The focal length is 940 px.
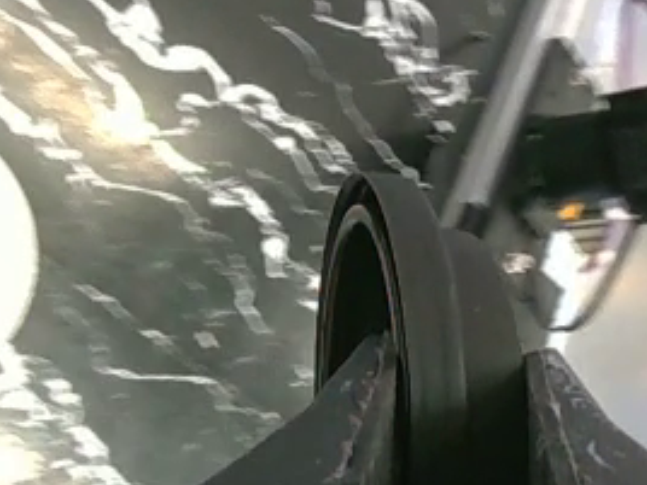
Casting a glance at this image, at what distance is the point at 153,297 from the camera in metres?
0.453

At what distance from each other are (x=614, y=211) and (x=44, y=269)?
0.459m

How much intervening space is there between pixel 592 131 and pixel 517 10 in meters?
0.121

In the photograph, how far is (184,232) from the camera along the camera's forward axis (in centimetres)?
46.6

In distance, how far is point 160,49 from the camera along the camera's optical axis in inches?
18.35

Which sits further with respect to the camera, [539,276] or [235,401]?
[539,276]

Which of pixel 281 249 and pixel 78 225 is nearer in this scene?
pixel 78 225

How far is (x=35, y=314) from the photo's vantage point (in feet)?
1.360

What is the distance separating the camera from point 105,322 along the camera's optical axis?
436 mm

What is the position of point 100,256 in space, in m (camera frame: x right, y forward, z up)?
(-0.096, 0.437, -0.006)

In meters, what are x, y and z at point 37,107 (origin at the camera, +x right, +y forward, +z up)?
(-0.119, 0.422, 0.057)

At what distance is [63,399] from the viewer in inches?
16.56

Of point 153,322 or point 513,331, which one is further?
point 153,322

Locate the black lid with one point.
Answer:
(394, 302)

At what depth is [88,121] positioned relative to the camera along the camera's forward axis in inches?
17.21

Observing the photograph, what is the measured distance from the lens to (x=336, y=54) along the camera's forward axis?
0.545 metres

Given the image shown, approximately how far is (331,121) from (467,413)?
0.424m

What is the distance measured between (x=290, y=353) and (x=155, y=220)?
0.341ft
